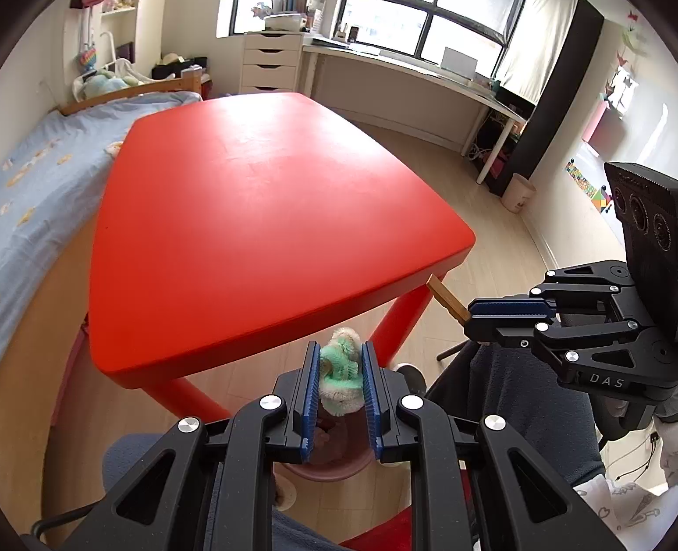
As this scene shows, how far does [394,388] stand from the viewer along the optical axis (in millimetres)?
87

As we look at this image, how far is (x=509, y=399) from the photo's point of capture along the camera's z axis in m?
0.228

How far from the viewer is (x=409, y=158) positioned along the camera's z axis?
5.371ft

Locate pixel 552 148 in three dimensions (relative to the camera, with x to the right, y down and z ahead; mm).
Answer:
(1373, -838, 1192)

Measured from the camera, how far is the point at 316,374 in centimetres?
9.8

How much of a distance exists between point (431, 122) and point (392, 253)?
204.5 cm

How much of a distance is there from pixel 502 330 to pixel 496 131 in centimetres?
210.9

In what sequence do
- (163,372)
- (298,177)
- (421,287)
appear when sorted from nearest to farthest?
(163,372)
(298,177)
(421,287)

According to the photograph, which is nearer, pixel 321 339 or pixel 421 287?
pixel 421 287

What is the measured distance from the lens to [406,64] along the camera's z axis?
134.2 centimetres

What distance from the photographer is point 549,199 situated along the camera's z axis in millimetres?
1260

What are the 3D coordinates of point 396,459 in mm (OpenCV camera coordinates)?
(17, 54, 64)

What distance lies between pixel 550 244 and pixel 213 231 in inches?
68.10

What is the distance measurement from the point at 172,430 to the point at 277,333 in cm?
17.7

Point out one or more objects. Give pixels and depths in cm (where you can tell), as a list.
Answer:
- fluffy wad [340,374]: 10.7 cm
- red table [268,197]: 33.5 cm
- pinkish trash bin [324,467]

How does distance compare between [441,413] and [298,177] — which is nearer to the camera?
[441,413]

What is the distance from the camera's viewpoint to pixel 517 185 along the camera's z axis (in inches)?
55.50

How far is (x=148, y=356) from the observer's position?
181 millimetres
